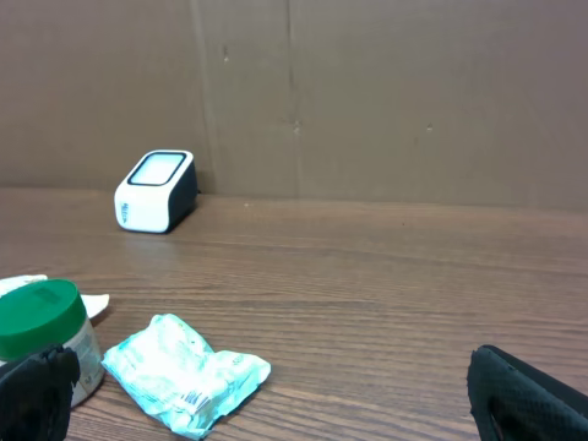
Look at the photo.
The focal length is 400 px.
Depth estimate for the point at (113, 415), please. No need to be exact.

30 centimetres

Which is the closer of the two, the point at (325, 164) or the point at (520, 277)?

the point at (520, 277)

What distance is the point at (546, 380) from the camera at? No need to be exact.

8 centimetres

Estimate the camera's range to the point at (403, 234). No need to be exact.

53 centimetres

Estimate the camera's range to the point at (489, 123). No need to be exact.

54 centimetres

